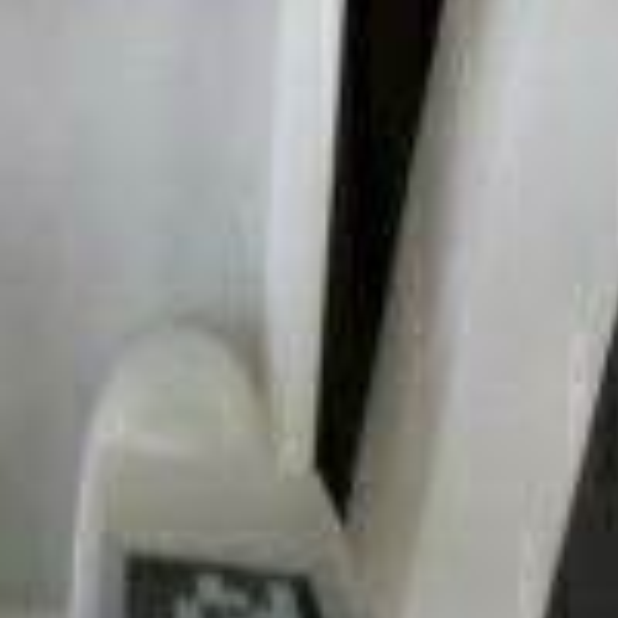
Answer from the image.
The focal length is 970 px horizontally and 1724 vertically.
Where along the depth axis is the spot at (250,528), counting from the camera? roughly 4.0 in
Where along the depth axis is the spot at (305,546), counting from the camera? roughly 4.1 in
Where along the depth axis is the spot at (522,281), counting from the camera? roughly 5.4 in
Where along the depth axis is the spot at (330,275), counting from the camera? roughly 6.4 in
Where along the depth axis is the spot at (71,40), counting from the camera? roughly 5.8 in
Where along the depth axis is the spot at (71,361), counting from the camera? roughly 6.1 in
